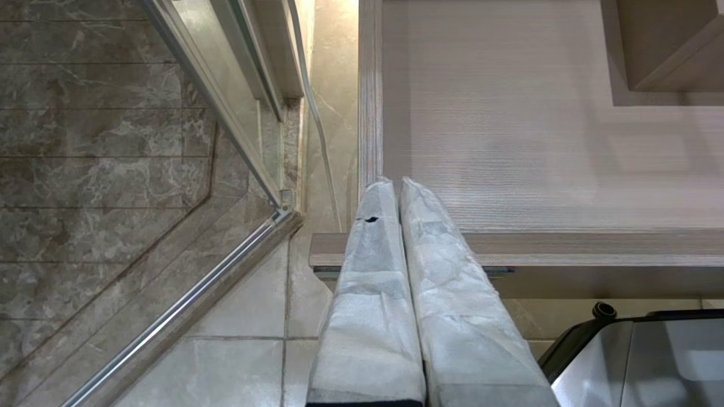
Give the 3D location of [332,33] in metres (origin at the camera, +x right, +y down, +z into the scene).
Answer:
(-0.050, -0.272, 0.772)

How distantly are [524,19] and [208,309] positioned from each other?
515 mm

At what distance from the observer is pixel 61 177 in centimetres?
68.0

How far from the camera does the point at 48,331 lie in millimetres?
615

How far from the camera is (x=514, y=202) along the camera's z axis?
42.9 cm

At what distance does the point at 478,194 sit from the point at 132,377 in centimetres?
49.3

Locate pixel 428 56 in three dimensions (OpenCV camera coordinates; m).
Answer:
(0.063, -0.142, 0.467)

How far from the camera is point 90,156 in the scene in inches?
27.21

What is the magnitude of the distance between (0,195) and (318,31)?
0.527 meters

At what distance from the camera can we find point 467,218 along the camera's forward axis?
42.3 centimetres

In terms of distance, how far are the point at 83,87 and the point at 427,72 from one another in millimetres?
559

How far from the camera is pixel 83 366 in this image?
59.0 centimetres

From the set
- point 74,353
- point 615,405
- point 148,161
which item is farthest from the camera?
point 148,161

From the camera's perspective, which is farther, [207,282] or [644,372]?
[207,282]

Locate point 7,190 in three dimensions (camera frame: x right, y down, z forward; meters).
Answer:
(-0.509, -0.018, 0.673)

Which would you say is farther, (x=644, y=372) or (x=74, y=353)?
(x=74, y=353)

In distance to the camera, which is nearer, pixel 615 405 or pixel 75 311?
pixel 615 405

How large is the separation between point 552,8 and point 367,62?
26.7 cm

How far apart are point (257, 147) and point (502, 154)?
25.5 centimetres

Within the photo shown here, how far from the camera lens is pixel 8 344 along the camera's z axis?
61.4 cm

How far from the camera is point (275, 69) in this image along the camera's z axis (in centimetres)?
61.0

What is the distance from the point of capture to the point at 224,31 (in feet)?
1.386

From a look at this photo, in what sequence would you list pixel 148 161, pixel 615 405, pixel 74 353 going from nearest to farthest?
pixel 615 405 < pixel 74 353 < pixel 148 161
